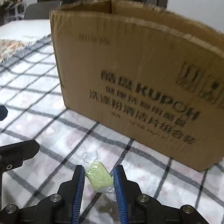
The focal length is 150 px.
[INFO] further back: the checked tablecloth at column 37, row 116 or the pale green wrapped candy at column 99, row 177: the checked tablecloth
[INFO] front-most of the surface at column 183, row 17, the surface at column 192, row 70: the surface at column 192, row 70
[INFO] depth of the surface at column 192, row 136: 145mm
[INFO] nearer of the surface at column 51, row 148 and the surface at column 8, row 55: the surface at column 51, row 148
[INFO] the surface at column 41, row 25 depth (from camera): 620mm
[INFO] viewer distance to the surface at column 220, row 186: 164mm
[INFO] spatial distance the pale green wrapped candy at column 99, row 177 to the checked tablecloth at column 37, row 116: 142mm
